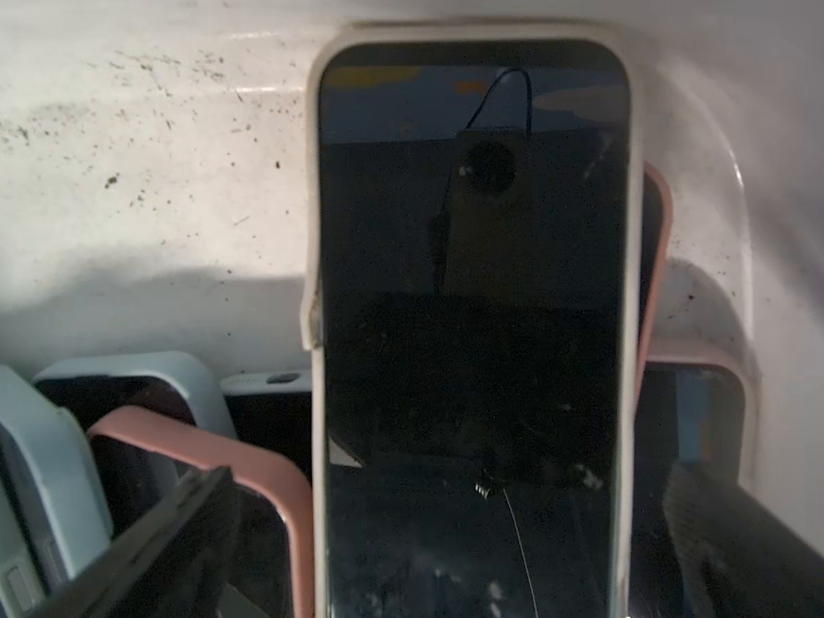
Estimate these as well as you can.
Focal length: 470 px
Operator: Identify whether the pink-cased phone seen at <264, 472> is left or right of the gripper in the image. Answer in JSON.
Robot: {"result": "left"}
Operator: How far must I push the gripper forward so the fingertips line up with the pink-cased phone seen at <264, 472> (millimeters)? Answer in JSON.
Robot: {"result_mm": 24}
